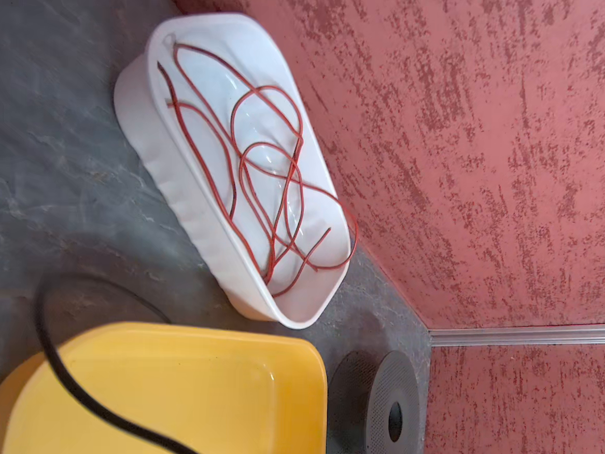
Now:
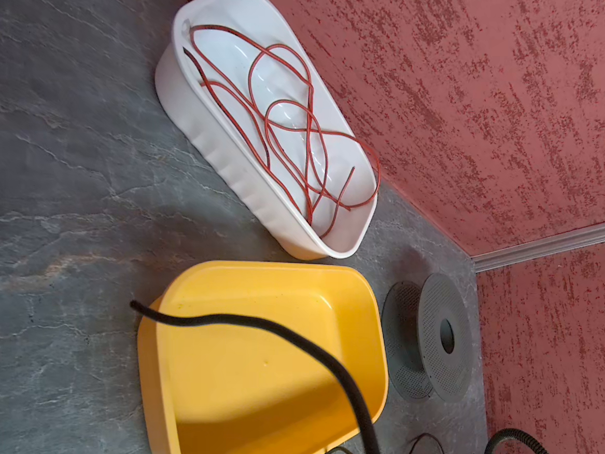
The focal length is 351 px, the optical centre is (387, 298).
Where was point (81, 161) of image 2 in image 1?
out of view
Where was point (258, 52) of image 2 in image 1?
[248, 90]
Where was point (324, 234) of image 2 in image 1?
[282, 292]
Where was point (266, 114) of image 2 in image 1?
[245, 153]
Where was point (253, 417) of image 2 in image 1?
out of view
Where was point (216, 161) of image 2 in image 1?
[170, 192]
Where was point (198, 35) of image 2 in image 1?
[182, 53]
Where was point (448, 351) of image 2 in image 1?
[394, 439]
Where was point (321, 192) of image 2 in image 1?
[288, 246]
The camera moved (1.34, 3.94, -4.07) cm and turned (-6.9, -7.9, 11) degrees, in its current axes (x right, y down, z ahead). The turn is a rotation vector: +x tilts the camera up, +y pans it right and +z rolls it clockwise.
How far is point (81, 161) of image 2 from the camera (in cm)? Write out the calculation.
Match in image 1: out of view, so can't triangulate
Depth ≈ 25.7 cm
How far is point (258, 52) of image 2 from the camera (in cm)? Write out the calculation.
Match in image 1: (248, 90)
Lens distortion: small, but non-square pixels can throw off triangulation
Depth ≈ 36.7 cm
